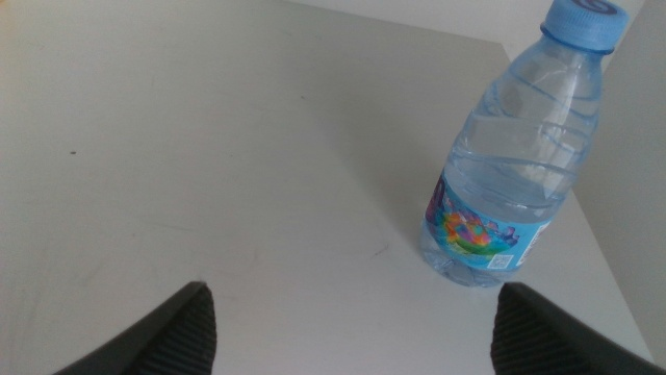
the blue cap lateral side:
Right.
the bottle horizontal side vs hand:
Right.
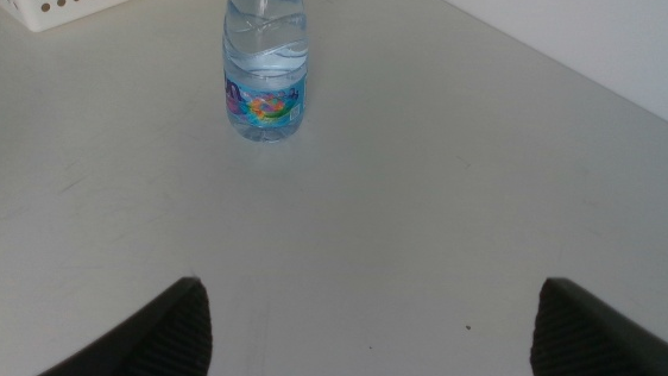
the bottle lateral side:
Left.
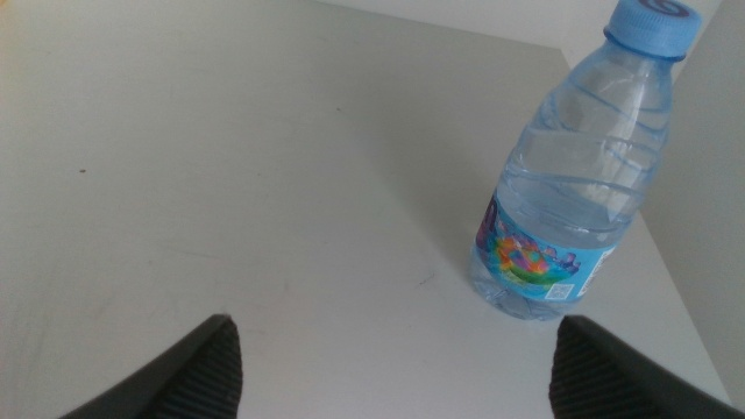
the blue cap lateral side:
Right.
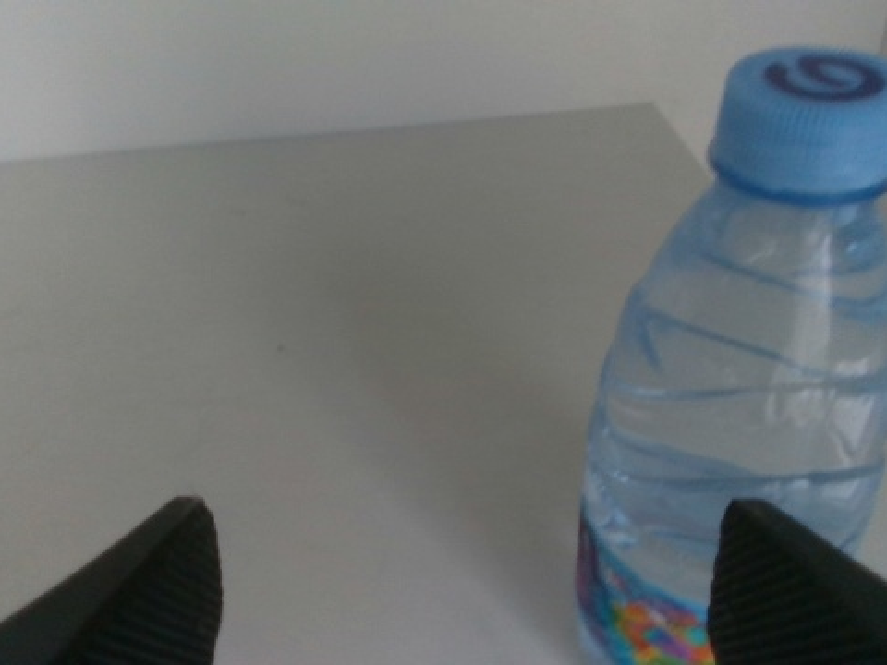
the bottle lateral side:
Right.
